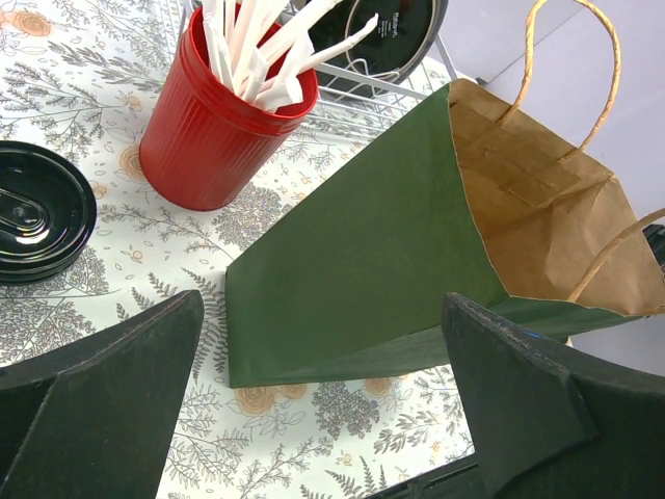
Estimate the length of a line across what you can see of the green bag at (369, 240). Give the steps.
True span ≈ 32.9 cm
Edges: (227, 272), (618, 185)
Span in the image = √((618 - 227)² + (272 - 185)²) = 401 px
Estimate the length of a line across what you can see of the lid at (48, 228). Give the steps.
True span ≈ 8.8 cm
Edges: (48, 151), (48, 278)
Span in the image = 278 - 151 = 127 px
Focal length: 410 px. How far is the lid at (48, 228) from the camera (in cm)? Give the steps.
Distance = focal length × true span / span in the image = 410 × 8.8 / 127 = 28.4 cm
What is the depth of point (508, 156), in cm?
27.7
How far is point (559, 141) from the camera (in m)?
0.27
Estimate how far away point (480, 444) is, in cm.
11.3
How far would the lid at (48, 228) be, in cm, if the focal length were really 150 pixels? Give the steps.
Distance = focal length × true span / span in the image = 150 × 8.8 / 127 = 10.4 cm
